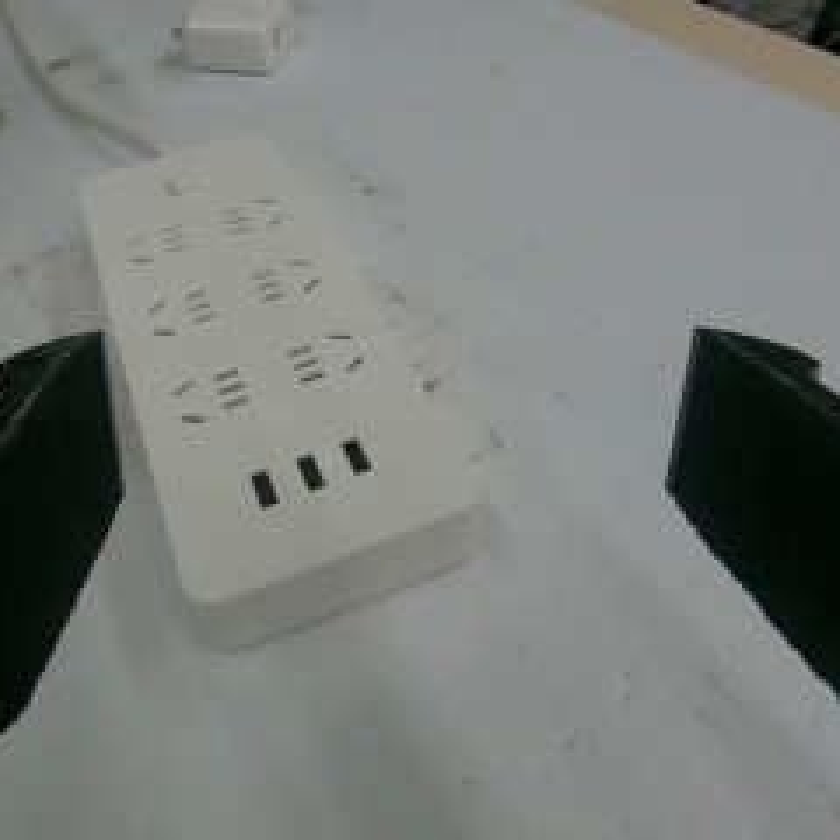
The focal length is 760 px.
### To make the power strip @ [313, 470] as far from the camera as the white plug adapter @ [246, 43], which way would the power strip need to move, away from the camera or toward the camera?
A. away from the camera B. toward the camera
A

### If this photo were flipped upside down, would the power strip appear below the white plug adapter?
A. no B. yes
A

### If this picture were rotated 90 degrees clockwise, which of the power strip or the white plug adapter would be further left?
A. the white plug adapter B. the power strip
B

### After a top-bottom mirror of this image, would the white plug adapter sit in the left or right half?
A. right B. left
B

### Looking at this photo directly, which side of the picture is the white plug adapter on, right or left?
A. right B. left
B

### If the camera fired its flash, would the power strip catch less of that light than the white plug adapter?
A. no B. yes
A

